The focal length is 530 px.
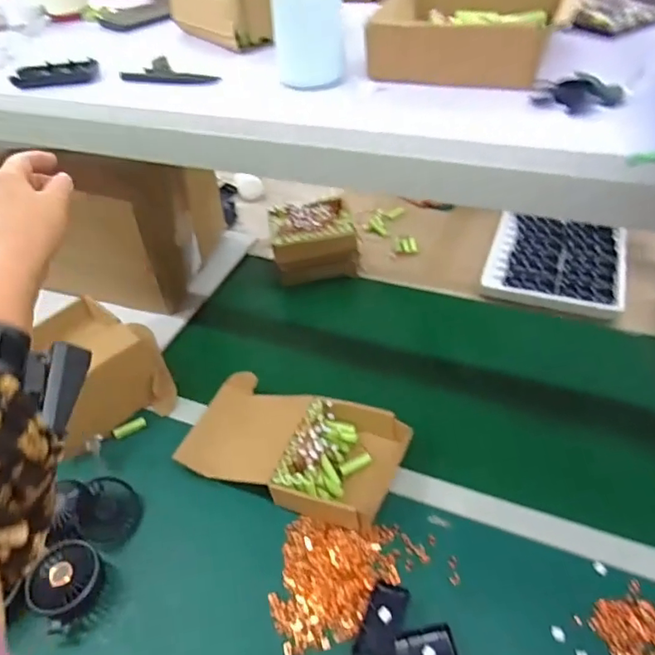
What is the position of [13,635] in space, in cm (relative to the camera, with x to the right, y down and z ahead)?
(-37.2, 36.4, 62.6)

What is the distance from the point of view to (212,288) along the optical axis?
1.097 m

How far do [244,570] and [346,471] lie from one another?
0.618ft

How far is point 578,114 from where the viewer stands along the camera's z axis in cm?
44.4

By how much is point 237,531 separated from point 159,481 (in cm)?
14.7

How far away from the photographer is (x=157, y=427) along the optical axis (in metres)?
0.869

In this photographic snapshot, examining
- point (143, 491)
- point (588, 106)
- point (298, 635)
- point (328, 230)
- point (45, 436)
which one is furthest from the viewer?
point (328, 230)

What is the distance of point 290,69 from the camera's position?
538 mm

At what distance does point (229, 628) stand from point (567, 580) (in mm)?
415

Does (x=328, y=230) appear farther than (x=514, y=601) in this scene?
Yes

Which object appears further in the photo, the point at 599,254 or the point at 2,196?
the point at 599,254

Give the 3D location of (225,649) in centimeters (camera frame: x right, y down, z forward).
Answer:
(-12.1, 38.1, 63.1)

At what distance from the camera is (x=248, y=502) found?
0.751 m

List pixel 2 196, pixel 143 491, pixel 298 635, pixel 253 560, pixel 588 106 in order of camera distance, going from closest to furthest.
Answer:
1. pixel 2 196
2. pixel 588 106
3. pixel 298 635
4. pixel 253 560
5. pixel 143 491

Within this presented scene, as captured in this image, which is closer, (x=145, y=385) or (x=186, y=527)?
(x=186, y=527)

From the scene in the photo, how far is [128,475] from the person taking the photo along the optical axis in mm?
786

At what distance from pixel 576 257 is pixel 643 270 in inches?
5.32

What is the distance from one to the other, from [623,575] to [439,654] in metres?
0.246

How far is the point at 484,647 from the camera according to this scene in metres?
0.613

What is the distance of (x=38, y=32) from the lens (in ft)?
2.492

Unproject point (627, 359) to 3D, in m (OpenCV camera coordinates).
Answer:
(0.499, 0.053, 0.900)

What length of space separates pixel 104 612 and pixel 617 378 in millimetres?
851

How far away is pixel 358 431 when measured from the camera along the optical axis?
805 mm
